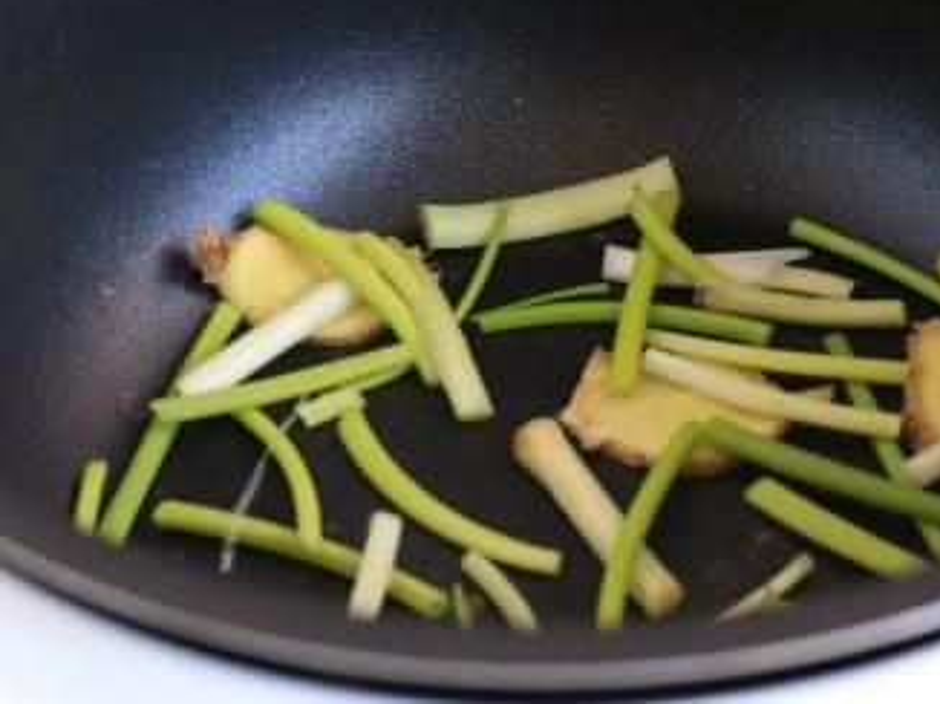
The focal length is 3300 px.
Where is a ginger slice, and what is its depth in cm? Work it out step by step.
Location: (655, 416)
Edges: (560, 414), (828, 399)
Apparent size = sqrt((828 - 560)**2 + (414 - 399)**2) = 268 px
Actual size ~ 4.1 cm
Distance = focal length * actual size / apparent size = 3300 * 4.1 / 268 = 50.5 cm
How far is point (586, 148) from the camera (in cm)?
55.0
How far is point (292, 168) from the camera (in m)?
0.545
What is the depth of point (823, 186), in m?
0.543
